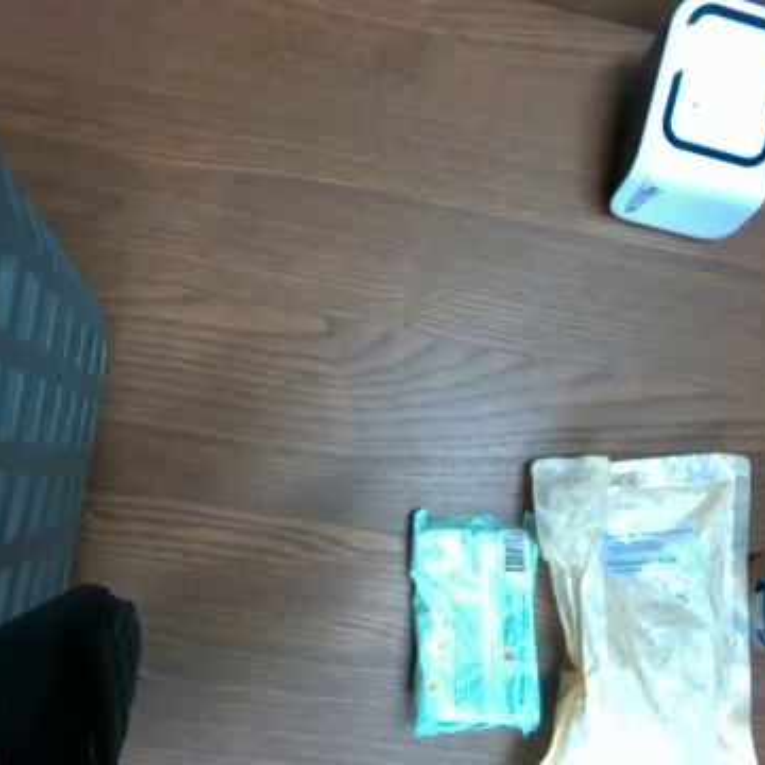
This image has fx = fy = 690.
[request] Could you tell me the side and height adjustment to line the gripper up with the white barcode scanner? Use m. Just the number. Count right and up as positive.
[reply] [0.159, 0.060]
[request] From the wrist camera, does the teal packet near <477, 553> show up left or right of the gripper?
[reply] right
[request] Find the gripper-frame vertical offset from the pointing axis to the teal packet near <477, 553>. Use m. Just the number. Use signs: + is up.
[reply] -0.194
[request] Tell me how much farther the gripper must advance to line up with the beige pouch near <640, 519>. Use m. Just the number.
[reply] 0.274
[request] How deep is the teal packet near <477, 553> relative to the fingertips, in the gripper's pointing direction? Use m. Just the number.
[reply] 0.247
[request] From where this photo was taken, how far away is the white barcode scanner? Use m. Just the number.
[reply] 0.414
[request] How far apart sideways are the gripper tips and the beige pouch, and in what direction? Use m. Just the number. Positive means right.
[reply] 0.112
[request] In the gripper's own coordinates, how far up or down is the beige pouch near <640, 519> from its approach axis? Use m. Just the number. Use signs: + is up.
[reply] -0.189
